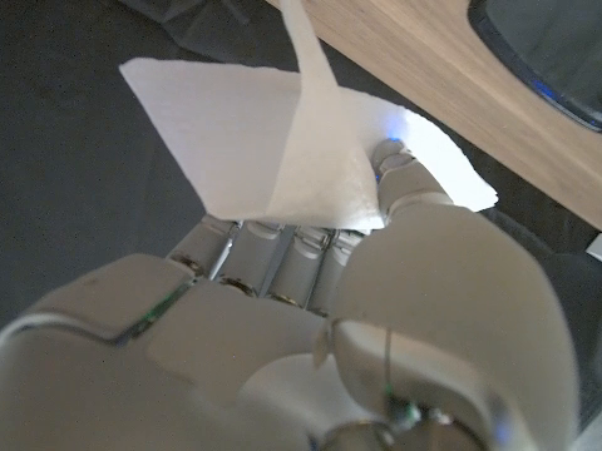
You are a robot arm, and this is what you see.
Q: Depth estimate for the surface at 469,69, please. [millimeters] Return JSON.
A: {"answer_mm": 277}
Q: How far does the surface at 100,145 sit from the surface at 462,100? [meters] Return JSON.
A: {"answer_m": 0.53}
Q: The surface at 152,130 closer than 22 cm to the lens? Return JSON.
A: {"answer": false}
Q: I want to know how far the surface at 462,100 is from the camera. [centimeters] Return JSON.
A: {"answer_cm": 36}
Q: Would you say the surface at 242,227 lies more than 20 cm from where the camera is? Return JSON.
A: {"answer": false}
